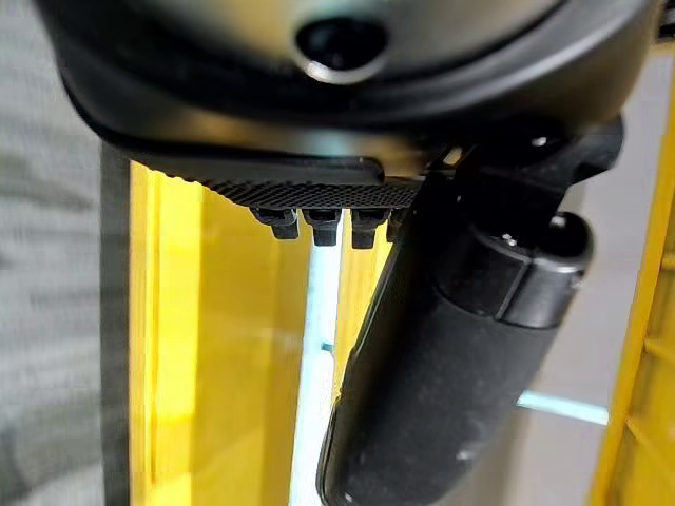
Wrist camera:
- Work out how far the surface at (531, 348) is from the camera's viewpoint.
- 6.6 centimetres
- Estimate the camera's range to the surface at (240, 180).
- 7.1 centimetres
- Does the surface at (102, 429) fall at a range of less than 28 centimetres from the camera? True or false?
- False
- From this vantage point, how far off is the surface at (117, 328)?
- 67.8 centimetres
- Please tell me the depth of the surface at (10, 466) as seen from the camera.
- 53.6 centimetres
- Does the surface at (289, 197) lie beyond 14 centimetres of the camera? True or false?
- False
